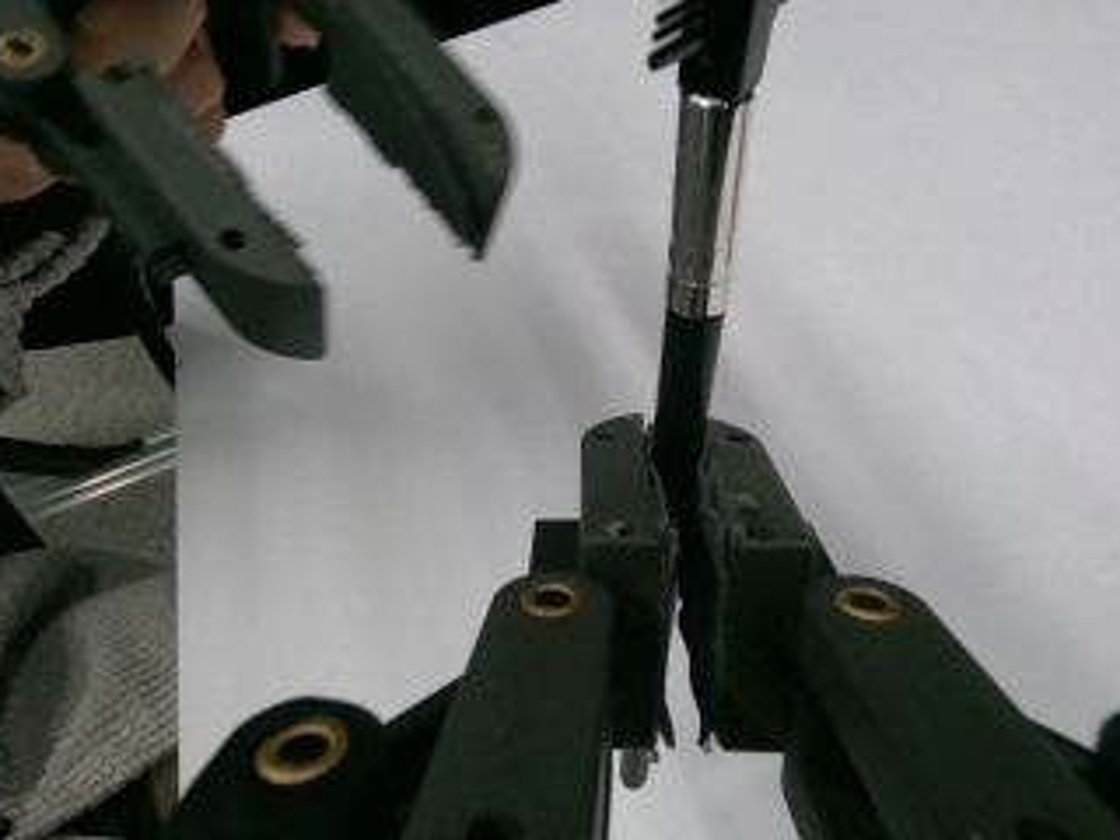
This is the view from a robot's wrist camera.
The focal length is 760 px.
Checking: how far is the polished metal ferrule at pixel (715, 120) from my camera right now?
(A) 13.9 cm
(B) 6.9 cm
(B) 6.9 cm

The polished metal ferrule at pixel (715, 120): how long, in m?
0.022 m

